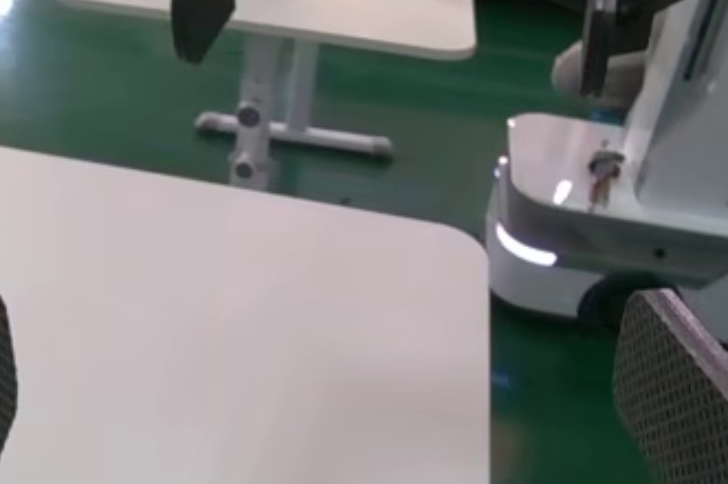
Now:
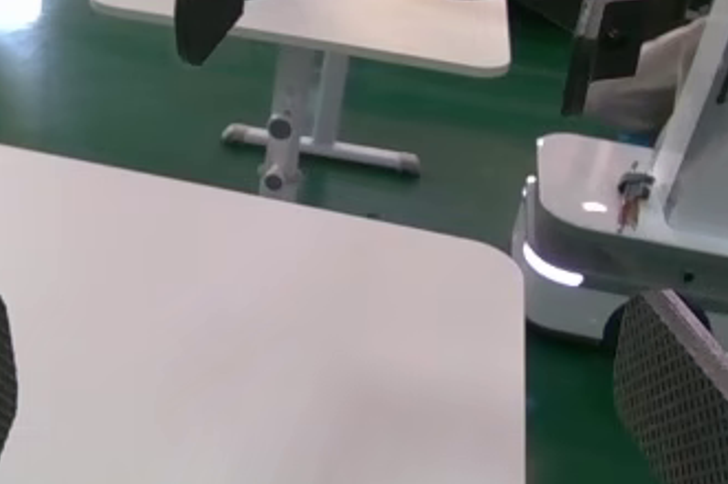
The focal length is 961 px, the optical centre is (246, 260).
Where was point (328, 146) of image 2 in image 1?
[301, 132]
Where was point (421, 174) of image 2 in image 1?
[394, 158]
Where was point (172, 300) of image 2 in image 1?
[138, 291]
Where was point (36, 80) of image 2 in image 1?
[7, 73]
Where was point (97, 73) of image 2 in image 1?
[68, 65]
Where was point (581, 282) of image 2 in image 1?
[555, 262]
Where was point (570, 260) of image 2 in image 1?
[543, 240]
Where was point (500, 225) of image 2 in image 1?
[473, 207]
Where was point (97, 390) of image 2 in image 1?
[63, 384]
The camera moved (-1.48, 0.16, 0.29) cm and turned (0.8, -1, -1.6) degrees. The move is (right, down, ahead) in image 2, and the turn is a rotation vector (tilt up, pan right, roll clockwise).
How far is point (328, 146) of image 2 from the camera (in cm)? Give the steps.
In image 1: (301, 132)
Lens distortion: small
Corrected for the turn = (301, 132) rotated by (-0.8, 1, 1.6) degrees = (321, 147)
Parallax in x = 321 - 328 = -7 px, too small to triangulate
Depth ≈ 257.9 cm
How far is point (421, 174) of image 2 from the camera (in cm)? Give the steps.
In image 1: (394, 158)
Lens distortion: small
Corrected for the turn = (394, 158) rotated by (-0.8, 1, 1.6) degrees = (414, 176)
Parallax in x = 414 - 421 = -7 px, too small to triangulate
Depth ≈ 262.0 cm
